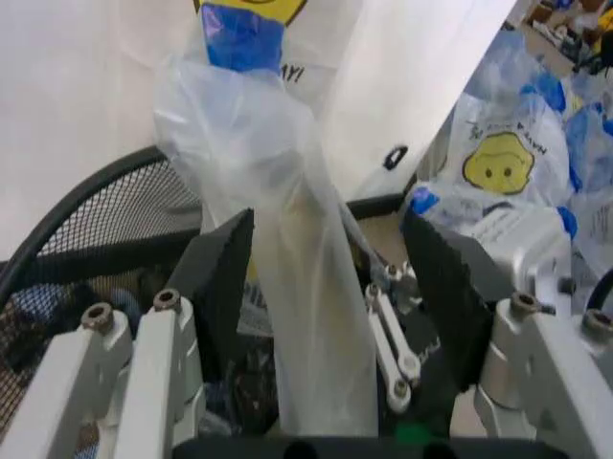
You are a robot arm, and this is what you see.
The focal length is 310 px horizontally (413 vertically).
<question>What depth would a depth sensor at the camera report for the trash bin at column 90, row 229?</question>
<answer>42.7 centimetres</answer>
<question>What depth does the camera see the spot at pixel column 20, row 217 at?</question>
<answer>36.7 centimetres</answer>
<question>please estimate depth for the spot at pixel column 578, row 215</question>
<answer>69.1 centimetres</answer>
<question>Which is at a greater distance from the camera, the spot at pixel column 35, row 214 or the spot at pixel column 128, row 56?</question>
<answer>The spot at pixel column 35, row 214</answer>
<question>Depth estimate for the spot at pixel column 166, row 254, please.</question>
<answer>51.7 centimetres</answer>
